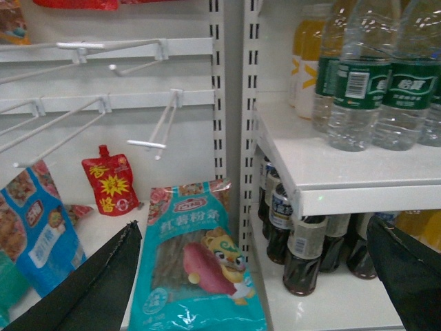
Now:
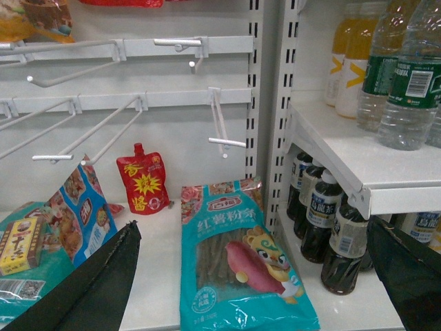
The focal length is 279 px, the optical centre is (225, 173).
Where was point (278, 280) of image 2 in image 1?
[230, 281]
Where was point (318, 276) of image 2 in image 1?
[280, 277]
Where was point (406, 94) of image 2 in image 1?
[346, 95]
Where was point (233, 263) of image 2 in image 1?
[188, 264]
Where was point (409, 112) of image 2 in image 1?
[351, 113]
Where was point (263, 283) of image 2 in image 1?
[215, 284]
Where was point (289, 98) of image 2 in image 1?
[254, 99]
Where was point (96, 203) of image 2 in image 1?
[48, 204]
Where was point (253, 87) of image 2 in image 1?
[218, 88]
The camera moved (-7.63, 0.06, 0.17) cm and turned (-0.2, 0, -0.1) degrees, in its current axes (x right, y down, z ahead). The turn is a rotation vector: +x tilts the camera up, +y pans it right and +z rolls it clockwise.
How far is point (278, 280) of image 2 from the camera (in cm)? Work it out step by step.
In image 1: (230, 281)
Lens distortion: small
Without the rotation = (230, 281) rotated by (0.2, 0, 0.1) degrees = (230, 280)
Parallax in x = 230 − 278 = -48 px
Pixels from centre = 230 − 225 = 5 px
Depth = (focal length × move right − pixels from centre × move ahead) ÷ parallax = (279 × (-7.63) − 5 × 0.17) ÷ (-48) = (-2128.77 − 0.85) ÷ (-48) = -2129.62 ÷ (-48) = 44.4 cm
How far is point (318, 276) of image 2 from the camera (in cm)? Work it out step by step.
In image 1: (280, 277)
Lens distortion: small
Without the rotation = (280, 277) rotated by (0.2, 0, 0.1) degrees = (280, 276)
Parallax in x = 280 − 318 = -38 px
Pixels from centre = 280 − 225 = 55 px
Depth = (focal length × move right − pixels from centre × move ahead) ÷ parallax = (279 × (-7.63) − 55 × 0.17) ÷ (-38) = (-2128.77 − 9.35) ÷ (-38) = -2138.12 ÷ (-38) = 56.3 cm
